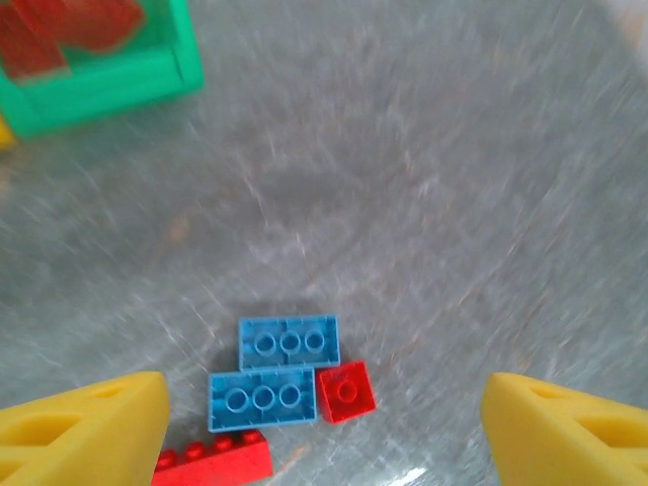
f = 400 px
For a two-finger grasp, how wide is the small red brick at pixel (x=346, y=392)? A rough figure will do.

I'd say 35 millimetres.

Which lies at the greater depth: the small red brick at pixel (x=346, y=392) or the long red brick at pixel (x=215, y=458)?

The small red brick.

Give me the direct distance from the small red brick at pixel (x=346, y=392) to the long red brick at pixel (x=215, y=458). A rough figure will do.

Straight line: 87 millimetres.

